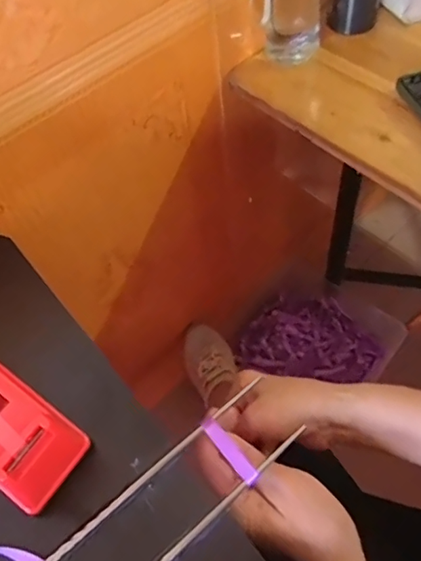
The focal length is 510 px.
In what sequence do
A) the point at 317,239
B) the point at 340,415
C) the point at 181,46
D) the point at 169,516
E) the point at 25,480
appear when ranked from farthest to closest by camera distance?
the point at 317,239 > the point at 181,46 > the point at 340,415 > the point at 169,516 > the point at 25,480

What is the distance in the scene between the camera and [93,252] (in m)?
0.695

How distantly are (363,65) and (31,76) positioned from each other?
40.4 cm

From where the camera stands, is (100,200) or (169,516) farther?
(100,200)

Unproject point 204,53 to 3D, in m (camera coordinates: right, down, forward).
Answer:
(-0.007, -0.273, 0.588)

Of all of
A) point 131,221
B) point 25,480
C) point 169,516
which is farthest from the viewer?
point 131,221

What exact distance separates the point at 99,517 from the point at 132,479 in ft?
0.104

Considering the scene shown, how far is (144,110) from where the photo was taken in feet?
1.930

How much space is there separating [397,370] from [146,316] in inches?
27.97

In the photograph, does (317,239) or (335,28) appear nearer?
(335,28)

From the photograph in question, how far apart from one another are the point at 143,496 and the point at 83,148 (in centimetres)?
37.1

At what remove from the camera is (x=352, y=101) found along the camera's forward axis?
0.596m

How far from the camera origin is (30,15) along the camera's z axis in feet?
1.382

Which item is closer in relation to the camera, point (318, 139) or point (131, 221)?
point (318, 139)

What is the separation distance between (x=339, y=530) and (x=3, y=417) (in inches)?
9.48

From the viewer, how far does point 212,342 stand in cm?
101.3

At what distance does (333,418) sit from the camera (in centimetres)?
41.4

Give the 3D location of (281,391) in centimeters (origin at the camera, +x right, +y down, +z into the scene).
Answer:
(5.8, 9.0, 42.9)

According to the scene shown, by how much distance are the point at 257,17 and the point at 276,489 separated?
533mm

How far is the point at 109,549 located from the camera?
348 mm

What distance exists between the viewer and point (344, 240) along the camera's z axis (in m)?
1.068

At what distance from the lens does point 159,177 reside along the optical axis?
691mm

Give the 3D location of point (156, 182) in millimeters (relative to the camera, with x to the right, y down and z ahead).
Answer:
(-75, -137, 694)
